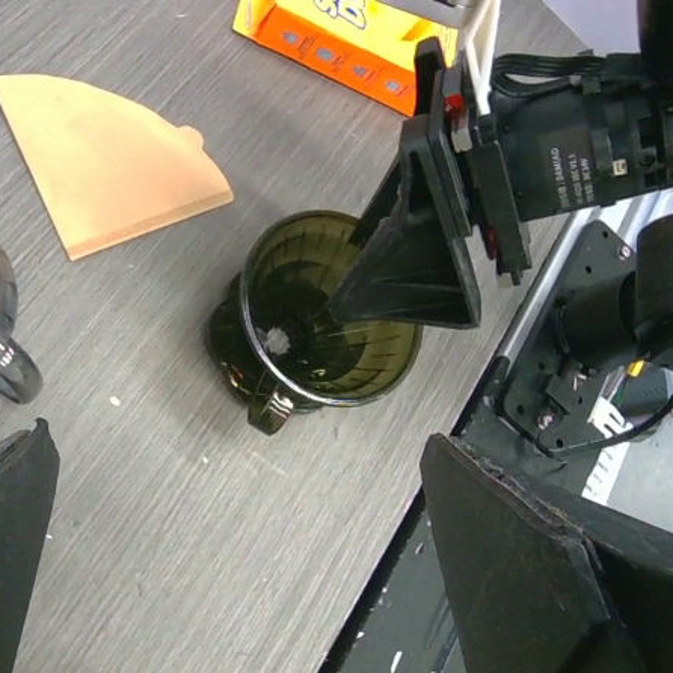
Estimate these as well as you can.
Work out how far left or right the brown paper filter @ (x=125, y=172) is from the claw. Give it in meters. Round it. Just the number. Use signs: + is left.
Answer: +0.08
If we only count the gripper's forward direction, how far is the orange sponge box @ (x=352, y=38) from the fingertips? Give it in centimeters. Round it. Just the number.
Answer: 36
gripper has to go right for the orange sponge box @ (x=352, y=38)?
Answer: yes
